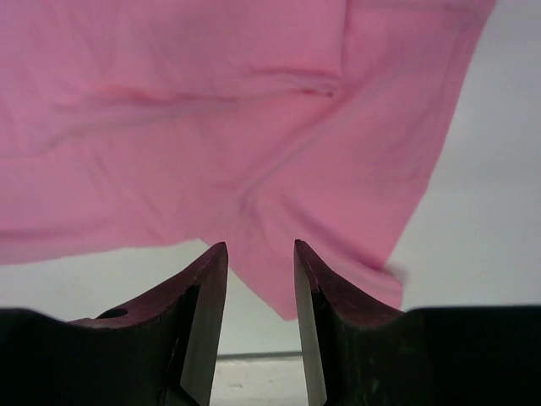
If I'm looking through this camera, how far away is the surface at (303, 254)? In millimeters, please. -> 127 mm
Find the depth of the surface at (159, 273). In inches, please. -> 13.2 in
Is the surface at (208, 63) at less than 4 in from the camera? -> no
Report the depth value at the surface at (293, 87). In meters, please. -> 0.226 m
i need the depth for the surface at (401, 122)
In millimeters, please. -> 232 mm
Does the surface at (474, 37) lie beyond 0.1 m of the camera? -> yes
